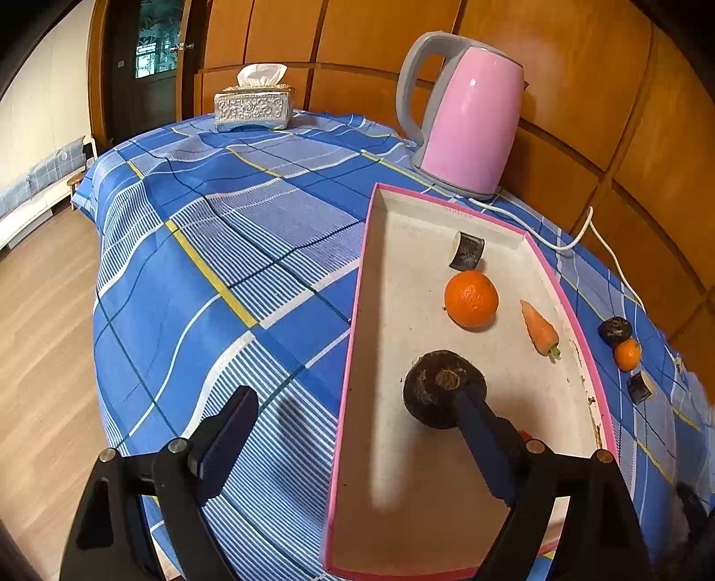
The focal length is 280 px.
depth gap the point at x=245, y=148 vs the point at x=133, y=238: 17cm
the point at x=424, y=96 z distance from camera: 45cm
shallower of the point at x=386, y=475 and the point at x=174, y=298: the point at x=386, y=475
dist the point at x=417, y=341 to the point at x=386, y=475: 9cm
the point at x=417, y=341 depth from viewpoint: 17cm
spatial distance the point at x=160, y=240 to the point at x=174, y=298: 8cm
